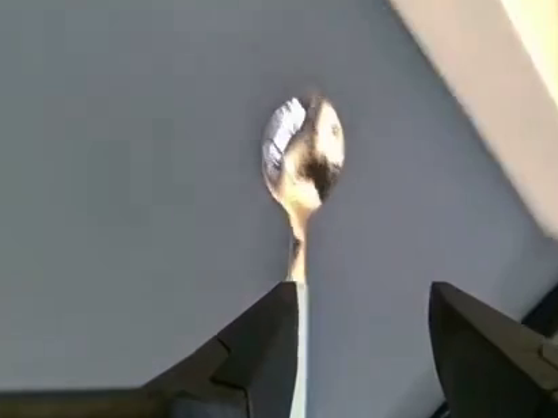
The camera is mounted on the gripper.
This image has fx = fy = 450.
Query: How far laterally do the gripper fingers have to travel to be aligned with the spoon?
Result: 1.9 cm to the left.
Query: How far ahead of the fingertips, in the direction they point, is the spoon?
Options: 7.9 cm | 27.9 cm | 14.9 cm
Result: 7.9 cm
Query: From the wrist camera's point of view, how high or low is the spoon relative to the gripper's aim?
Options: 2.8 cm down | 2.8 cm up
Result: 2.8 cm up
